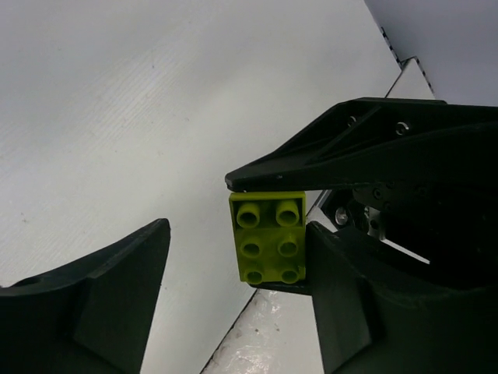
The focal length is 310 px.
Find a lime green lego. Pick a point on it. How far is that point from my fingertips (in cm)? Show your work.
Where the fingertips would meet: at (234, 226), depth ~ 14.9 cm
Lime green lego: at (268, 238), depth ~ 13.3 cm
Ahead = object depth - fingertip depth = 13.3 - 14.9 = -1.6 cm
Right of the fingertips ~ 1.6 cm
Down from the fingertips ~ 0.3 cm
Total distance = sqrt(ahead**2 + right**2 + down**2) = sqrt((-1.6)**2 + 1.6**2 + 0.3**2) = 2.3 cm
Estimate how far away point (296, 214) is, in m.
0.13
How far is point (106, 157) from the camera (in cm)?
31.5
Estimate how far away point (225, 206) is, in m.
0.39
